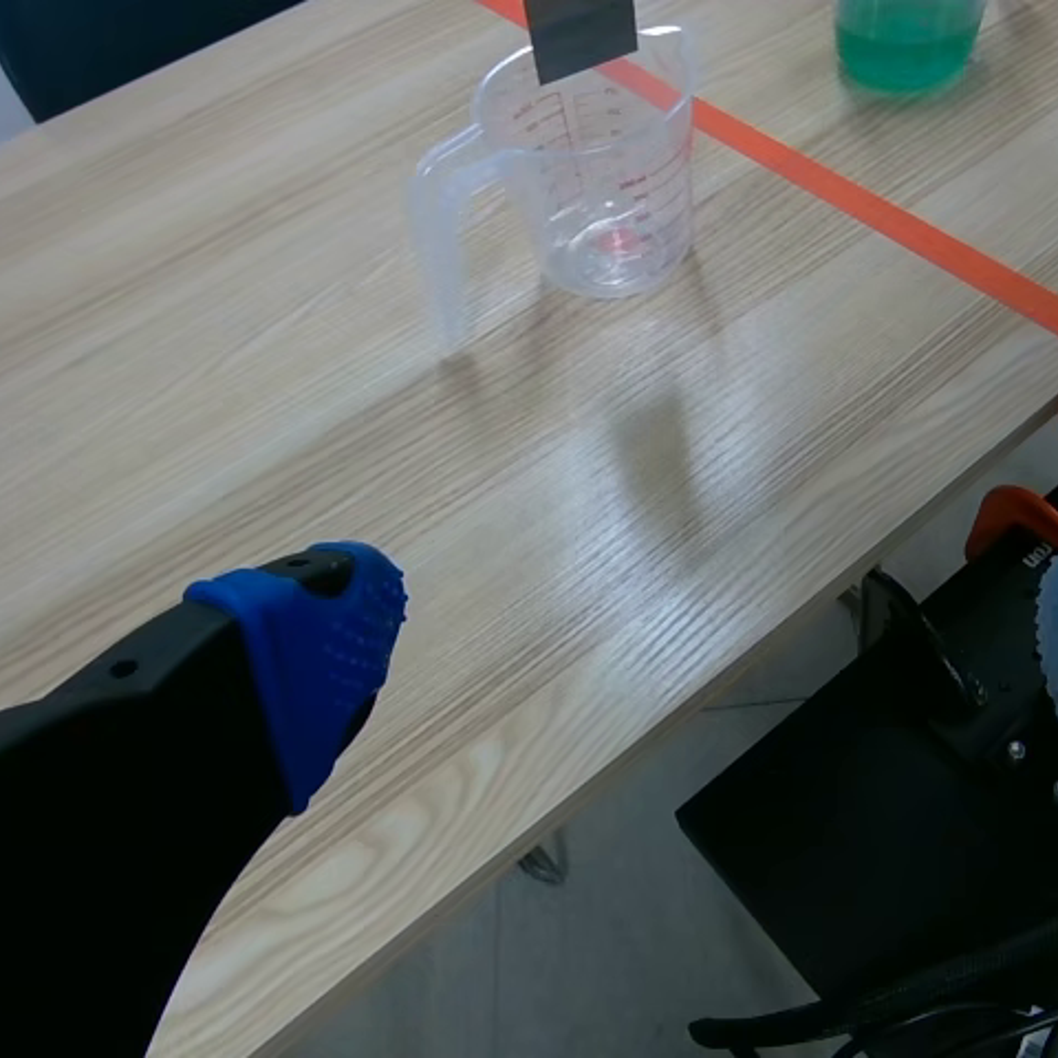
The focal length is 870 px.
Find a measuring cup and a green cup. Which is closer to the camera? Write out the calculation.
Measuring cup: pixel (580, 126), depth ~ 39.7 cm
Green cup: pixel (898, 45), depth ~ 44.5 cm
Compare the depths: 39.7 < 44.5
Answer: measuring cup
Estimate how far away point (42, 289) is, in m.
0.463
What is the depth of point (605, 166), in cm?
33.3
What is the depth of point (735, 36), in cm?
52.1
